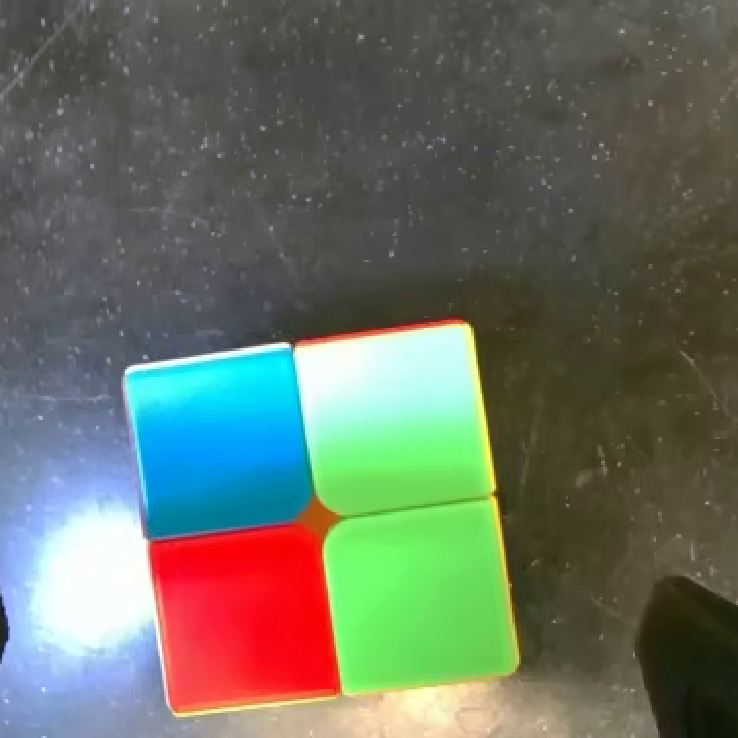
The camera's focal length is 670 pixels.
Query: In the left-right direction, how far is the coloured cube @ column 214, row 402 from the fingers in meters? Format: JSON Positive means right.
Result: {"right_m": -0.015}
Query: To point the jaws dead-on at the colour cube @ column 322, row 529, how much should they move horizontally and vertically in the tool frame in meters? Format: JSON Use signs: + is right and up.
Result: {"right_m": 0.000, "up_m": 0.012}
